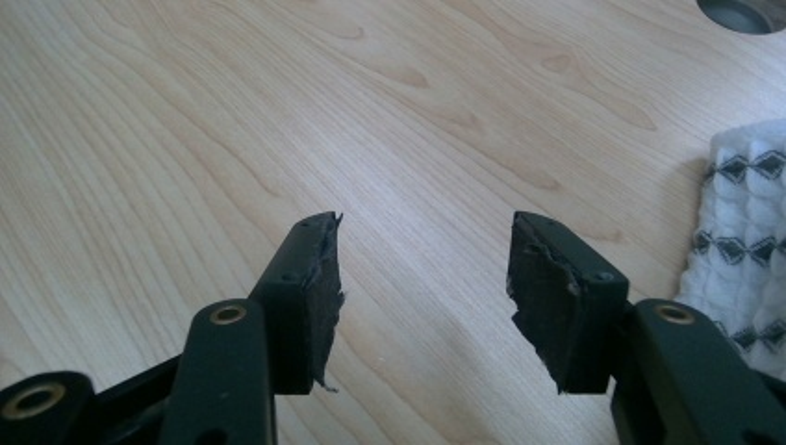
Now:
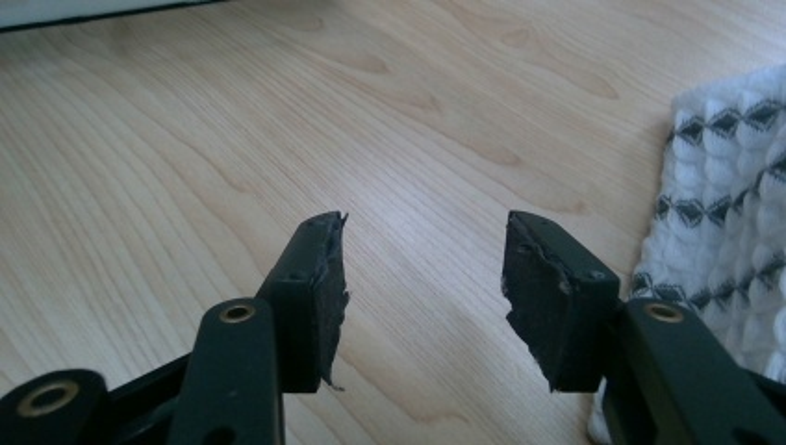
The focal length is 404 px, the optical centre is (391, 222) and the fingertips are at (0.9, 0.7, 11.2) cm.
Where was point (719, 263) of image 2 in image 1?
[765, 303]
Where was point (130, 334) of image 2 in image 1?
[155, 336]
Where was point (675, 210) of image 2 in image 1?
[716, 246]
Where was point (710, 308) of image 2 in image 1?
[757, 348]
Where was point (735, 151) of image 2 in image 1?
[779, 193]
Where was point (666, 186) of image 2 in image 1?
[705, 221]
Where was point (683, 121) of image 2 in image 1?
[724, 159]
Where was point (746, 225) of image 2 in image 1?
out of view
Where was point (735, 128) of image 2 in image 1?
[779, 171]
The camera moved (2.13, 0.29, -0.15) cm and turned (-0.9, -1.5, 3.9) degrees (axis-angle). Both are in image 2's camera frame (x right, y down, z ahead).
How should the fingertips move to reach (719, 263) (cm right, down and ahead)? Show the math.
Same point in image 1: (765, 303)
Lens distortion: small
With the camera's turn undone = (765, 303) rotated by (0.9, 1.5, -3.9) degrees = (789, 272)
Disparity in x = 789 - 719 = 70 px
Pixels from centre = 789 - 391 = 398 px
Depth = (focal length * move right - pixels from centre * move ahead) / disparity = (404 * 2.13 - 398 * (-0.15)) / 70 = (860.52 - (-59.7)) / 70 = 920.22 / 70 = 13.1 cm
Right of the camera = (x - centre x) * depth / focal length = (719 - 391) * 13.1 / 404 = 10.6 cm
Down from the camera = (y - centre y) * depth / focal length = (263 - 222) * 13.1 / 404 = 1.3 cm
Offset = (right, down, depth) - fingertips = (10.6, 1.3, 13.1) - (0.9, 0.7, 11.2) = (9.7, 0.6, 1.9) cm
Between the fingers? no
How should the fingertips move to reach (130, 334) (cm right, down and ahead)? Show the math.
Same point in image 1: (155, 336)
Lens distortion: small
With the camera's turn undone = (155, 336) rotated by (0.9, 1.5, -3.9) degrees = (178, 343)
Disparity in x = 178 - 130 = 48 px
Pixels from centre = 178 - 391 = -213 px
Depth = (focal length * move right - pixels from centre * move ahead) / disparity = (404 * 2.13 - (-213) * (-0.15)) / 48 = (860.52 - 31.95) / 48 = 828.57 / 48 = 17.3 cm
Right of the camera ~ -11.3 cm
Down from the camera ~ 4.9 cm
Offset = (right, down, depth) - fingertips = (-11.3, 4.9, 17.3) - (0.9, 0.7, 11.2) = (-12.2, 4.2, 6.1) cm
Between the fingers? no
